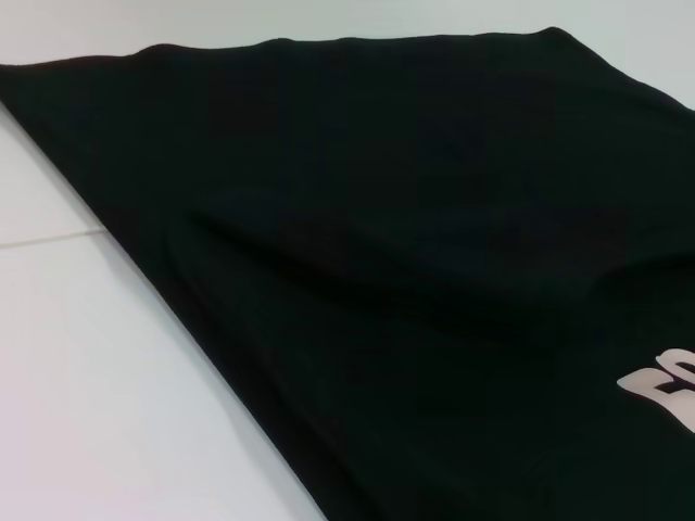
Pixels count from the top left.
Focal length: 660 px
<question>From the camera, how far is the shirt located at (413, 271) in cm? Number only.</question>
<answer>32.1</answer>
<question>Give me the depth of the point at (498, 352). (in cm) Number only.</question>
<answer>30.5</answer>
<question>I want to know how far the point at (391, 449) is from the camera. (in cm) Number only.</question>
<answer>24.8</answer>
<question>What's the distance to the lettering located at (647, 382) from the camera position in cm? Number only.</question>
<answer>30.8</answer>
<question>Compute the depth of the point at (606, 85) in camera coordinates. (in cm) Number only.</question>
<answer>58.0</answer>
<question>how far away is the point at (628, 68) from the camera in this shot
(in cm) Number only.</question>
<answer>64.2</answer>
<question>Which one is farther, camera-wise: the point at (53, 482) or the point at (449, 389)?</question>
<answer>point at (449, 389)</answer>
